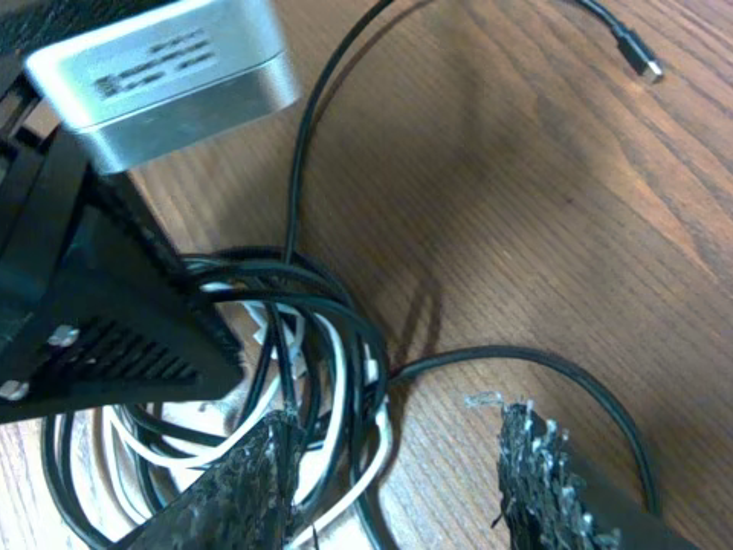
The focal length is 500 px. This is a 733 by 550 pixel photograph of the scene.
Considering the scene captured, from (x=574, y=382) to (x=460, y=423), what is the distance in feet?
0.149

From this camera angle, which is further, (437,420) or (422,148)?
(422,148)

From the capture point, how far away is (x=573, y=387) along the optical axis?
0.595ft

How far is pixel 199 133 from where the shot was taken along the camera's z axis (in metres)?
0.093

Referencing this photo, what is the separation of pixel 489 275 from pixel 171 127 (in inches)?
5.65

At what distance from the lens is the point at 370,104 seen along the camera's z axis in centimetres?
24.5

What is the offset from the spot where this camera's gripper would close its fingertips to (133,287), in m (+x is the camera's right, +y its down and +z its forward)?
(-0.059, -0.031, 0.025)

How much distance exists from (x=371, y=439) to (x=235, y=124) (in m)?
0.136

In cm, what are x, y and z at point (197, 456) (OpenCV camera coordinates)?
(-6.7, 7.2, 20.1)

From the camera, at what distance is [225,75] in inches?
3.45

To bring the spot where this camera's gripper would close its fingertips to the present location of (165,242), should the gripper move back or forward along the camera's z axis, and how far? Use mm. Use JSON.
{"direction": "forward", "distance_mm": 51}

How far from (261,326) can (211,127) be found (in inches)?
5.26

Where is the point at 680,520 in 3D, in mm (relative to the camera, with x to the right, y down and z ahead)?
(105, 82, 160)

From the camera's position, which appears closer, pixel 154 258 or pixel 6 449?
pixel 154 258

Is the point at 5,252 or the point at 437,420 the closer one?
the point at 5,252

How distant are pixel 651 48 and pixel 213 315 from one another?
223 millimetres

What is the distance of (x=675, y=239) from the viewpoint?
19.0 centimetres

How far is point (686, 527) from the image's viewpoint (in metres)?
0.159

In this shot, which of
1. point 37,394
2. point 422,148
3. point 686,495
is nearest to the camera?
point 37,394

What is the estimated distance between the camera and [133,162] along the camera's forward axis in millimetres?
94

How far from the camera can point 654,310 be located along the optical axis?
0.184 metres

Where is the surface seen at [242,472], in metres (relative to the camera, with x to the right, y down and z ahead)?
(-0.019, 0.030, 0.077)

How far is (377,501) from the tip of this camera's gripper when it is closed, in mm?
102

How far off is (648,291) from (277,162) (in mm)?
175

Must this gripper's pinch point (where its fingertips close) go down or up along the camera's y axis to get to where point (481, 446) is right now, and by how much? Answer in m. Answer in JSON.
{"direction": "down", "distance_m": 0.029}

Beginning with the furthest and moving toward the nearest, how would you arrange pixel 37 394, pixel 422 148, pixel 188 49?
pixel 422 148
pixel 37 394
pixel 188 49

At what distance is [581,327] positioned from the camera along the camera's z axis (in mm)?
187
